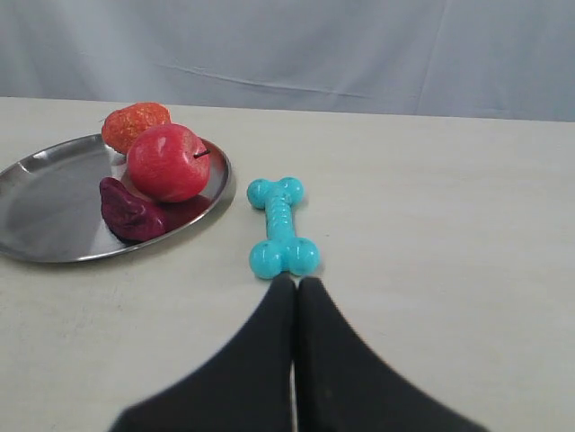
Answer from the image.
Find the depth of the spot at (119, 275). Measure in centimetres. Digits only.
38.8
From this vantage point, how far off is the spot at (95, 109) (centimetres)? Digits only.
71.1
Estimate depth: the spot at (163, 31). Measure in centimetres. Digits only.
102.8
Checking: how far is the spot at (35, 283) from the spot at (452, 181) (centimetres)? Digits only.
43.3
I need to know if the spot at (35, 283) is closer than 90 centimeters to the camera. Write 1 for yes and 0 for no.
1
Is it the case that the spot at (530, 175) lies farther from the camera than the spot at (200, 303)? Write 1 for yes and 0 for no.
1
